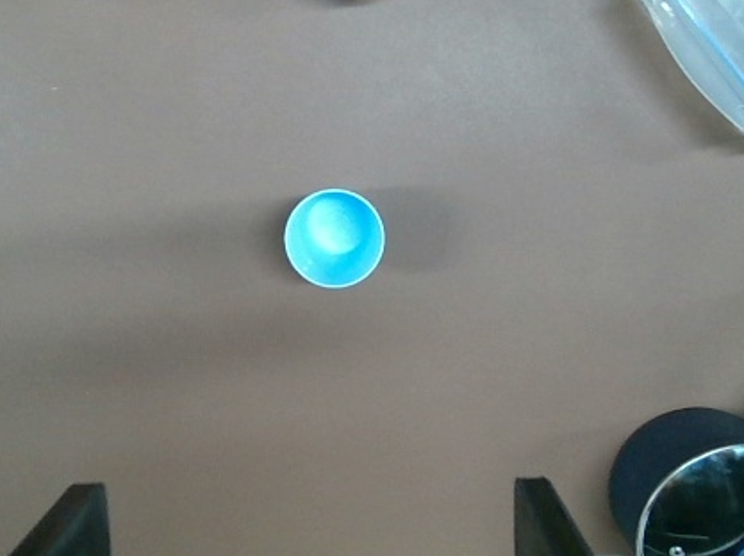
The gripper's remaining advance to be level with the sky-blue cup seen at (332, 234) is 443 mm.
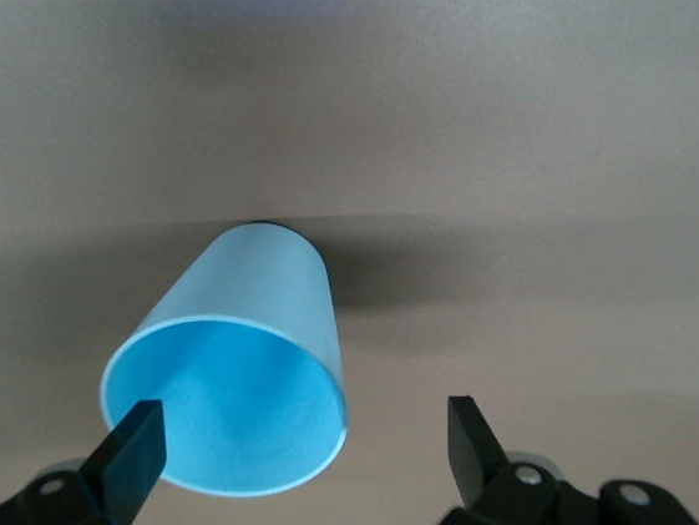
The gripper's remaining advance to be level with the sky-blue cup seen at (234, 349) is 51 mm.
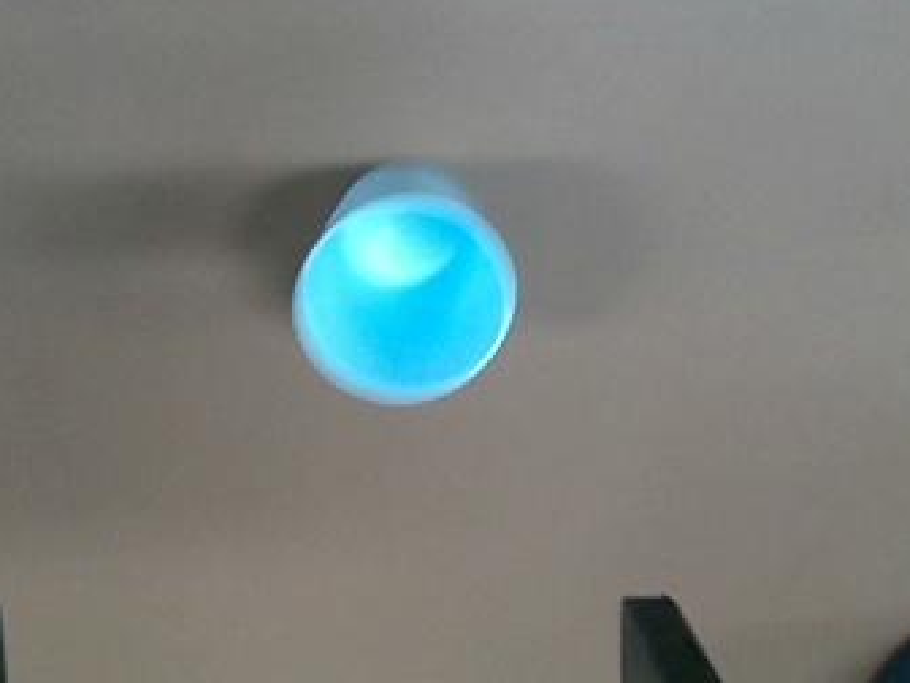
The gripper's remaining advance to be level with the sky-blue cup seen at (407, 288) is 288 mm.
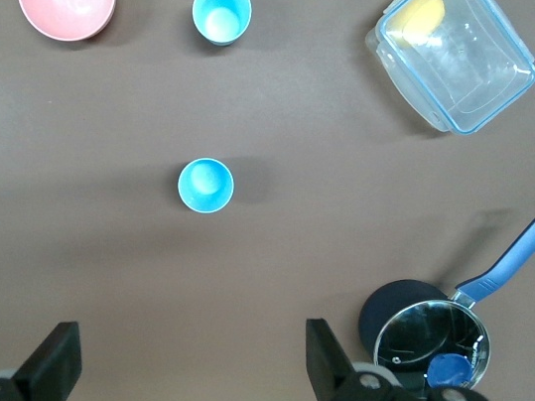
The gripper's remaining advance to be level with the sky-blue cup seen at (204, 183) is 443 mm.
